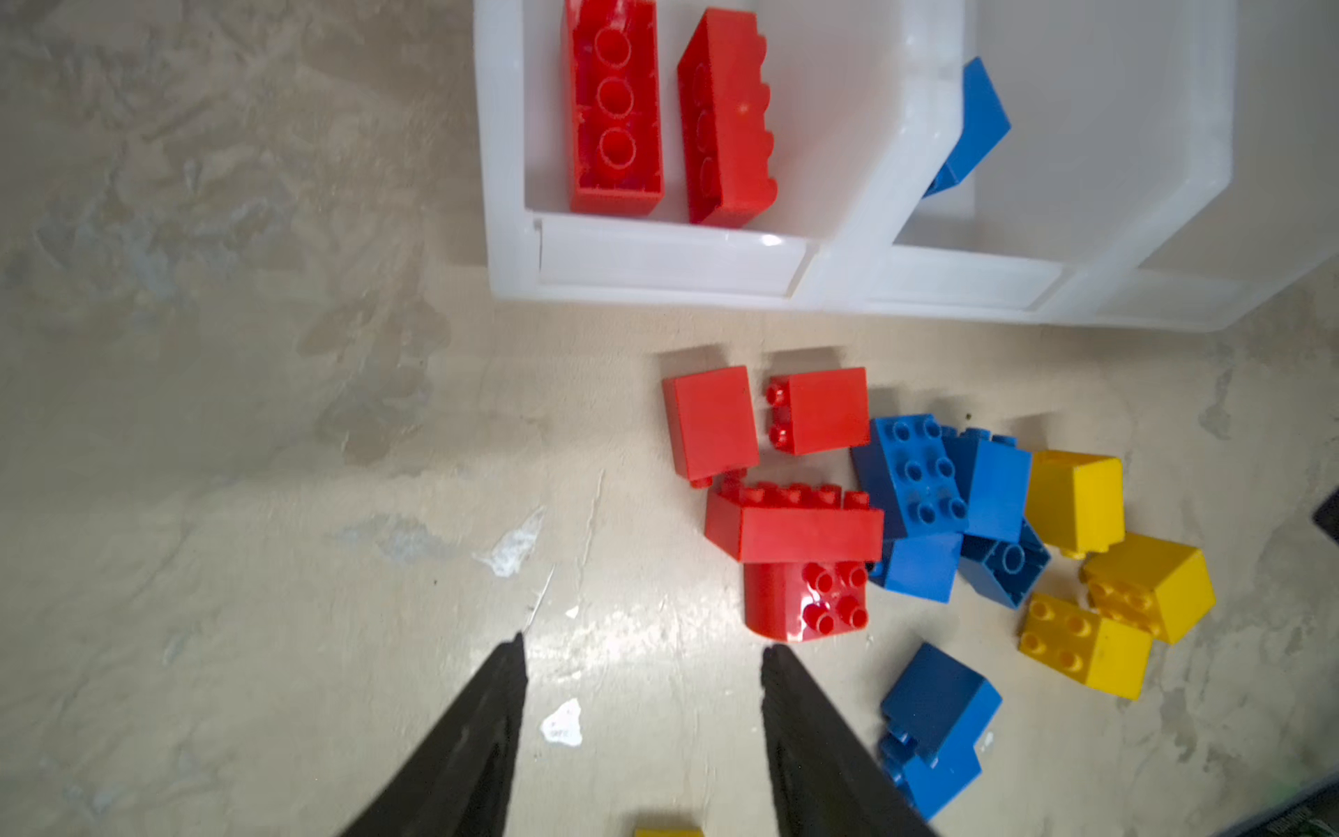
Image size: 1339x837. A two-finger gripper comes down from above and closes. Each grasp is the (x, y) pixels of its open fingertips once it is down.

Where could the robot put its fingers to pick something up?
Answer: [[1049, 688], [1075, 582]]

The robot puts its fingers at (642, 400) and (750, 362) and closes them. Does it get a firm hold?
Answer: Yes

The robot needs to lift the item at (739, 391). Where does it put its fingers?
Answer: [[651, 443], [760, 419]]

